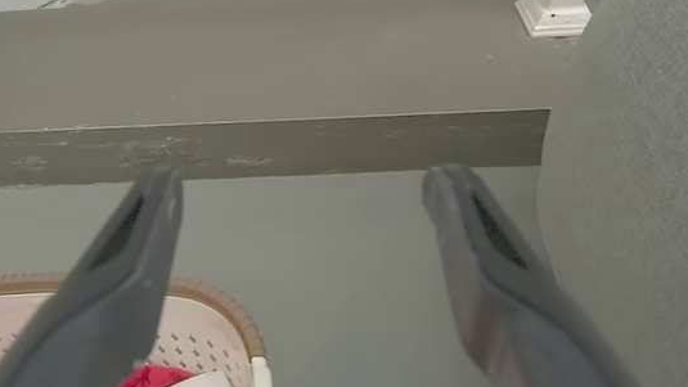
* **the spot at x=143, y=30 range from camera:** 72.4 cm
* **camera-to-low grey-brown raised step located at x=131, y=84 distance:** 64.7 cm
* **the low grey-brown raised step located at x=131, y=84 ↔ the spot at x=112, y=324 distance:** 61.6 cm
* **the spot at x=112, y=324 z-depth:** 7.8 cm
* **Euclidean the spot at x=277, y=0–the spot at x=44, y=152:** 33.5 cm
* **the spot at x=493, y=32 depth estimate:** 69.7 cm
